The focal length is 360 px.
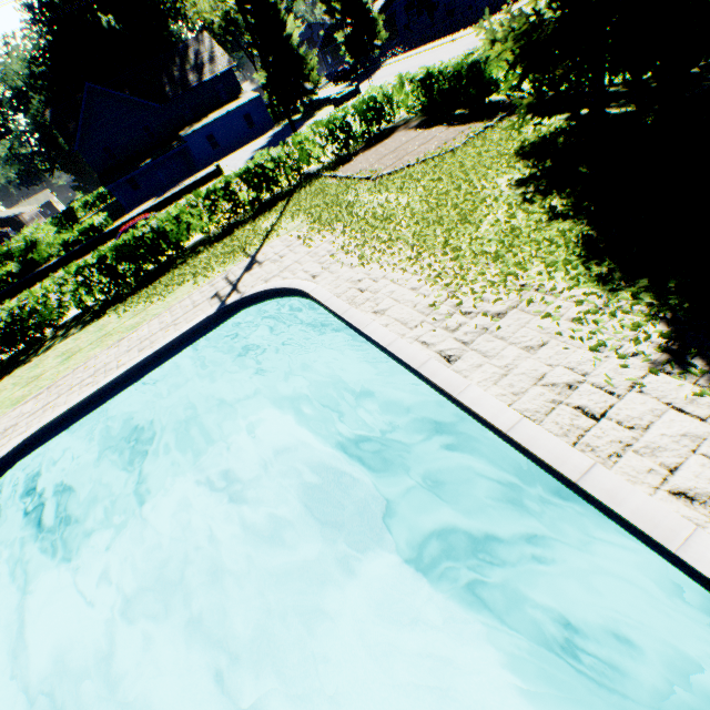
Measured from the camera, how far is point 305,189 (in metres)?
15.8

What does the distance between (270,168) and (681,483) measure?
17.7 meters

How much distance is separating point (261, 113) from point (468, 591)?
50147mm

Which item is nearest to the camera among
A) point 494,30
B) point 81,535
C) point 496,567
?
point 496,567

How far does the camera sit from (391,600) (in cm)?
573

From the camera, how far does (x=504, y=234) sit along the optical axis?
7.06 m

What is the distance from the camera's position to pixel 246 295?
9.94 m

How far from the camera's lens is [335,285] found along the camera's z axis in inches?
331

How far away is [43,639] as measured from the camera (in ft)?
26.3

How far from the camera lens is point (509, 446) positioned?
444 cm

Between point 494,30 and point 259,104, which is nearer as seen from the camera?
point 494,30

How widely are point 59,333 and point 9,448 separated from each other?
25.4 ft

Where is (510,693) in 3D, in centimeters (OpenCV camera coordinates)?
(195, 423, 443)

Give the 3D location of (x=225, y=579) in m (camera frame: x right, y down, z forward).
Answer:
(-2.63, 4.57, 7.23)

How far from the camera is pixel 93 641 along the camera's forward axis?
24.4ft

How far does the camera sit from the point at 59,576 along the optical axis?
366 inches

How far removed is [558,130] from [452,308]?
7.64 m

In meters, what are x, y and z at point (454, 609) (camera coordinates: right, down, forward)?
(1.48, 3.80, 5.30)

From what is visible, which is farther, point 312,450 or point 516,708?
point 312,450

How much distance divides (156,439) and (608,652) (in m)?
11.2

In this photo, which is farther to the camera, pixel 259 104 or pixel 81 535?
pixel 259 104

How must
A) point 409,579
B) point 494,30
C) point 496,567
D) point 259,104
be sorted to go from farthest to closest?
point 259,104 → point 494,30 → point 409,579 → point 496,567

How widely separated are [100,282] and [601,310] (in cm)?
1814
